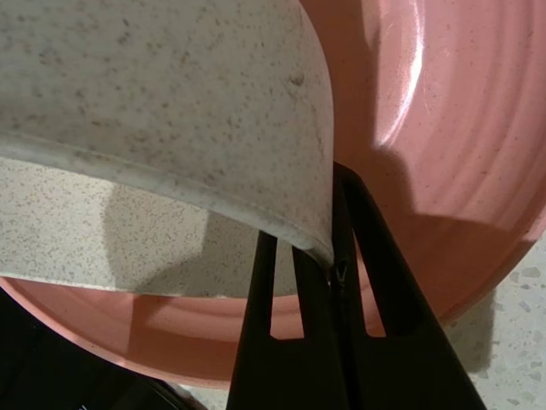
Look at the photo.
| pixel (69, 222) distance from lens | 17.3 cm |
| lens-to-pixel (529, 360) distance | 17.1 cm |
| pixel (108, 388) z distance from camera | 19.3 cm |
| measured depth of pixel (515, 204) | 13.5 cm |
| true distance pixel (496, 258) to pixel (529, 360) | 5.9 cm |
